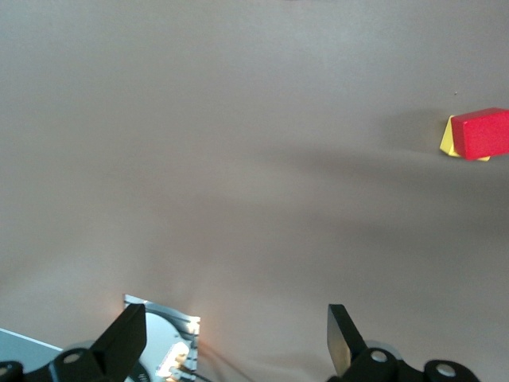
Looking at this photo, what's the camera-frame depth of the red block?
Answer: about 35.7 centimetres
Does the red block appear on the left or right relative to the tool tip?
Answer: right
